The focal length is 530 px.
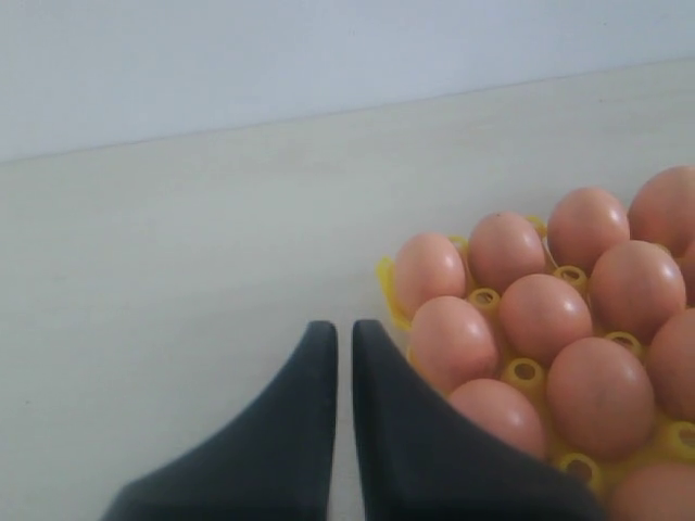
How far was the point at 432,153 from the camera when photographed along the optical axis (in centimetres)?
52.4

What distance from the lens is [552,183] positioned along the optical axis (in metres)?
0.463

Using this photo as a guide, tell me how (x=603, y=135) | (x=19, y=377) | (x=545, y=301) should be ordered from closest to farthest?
(x=545, y=301), (x=19, y=377), (x=603, y=135)

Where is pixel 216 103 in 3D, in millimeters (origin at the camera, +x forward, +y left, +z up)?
(583, 140, 145)

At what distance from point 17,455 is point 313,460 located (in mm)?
350

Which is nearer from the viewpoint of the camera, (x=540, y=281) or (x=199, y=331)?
(x=540, y=281)

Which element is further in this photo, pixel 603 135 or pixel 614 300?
pixel 603 135

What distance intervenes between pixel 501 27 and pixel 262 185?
29.7 centimetres

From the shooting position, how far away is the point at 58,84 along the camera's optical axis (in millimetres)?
552

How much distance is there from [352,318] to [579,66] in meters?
0.422

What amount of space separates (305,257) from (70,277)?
0.657 feet

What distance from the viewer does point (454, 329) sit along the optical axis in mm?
283

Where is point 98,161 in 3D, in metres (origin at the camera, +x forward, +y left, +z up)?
(0.591, 0.271, 0.083)

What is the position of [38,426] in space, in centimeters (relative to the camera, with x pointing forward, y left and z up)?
(34.4, 19.5, -12.1)

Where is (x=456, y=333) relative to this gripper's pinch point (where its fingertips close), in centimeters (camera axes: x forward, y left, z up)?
(16.2, -5.7, -1.9)

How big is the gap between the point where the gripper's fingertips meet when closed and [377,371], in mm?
30

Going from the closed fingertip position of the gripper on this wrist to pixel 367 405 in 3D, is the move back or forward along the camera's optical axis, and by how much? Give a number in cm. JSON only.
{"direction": "back", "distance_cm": 3.6}

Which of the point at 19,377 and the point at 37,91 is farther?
the point at 37,91

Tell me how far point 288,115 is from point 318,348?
528 millimetres

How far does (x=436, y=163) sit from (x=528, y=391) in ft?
0.936

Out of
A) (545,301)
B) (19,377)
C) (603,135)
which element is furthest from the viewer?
(603,135)

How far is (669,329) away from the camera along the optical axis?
26.4 centimetres

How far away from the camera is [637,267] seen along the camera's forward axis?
28.8 centimetres

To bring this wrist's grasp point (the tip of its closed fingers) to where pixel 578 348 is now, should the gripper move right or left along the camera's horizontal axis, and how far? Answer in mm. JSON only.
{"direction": "right", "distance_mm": 111}

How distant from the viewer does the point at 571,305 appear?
283 millimetres

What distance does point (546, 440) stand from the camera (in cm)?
25.0

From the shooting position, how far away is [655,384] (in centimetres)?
25.6
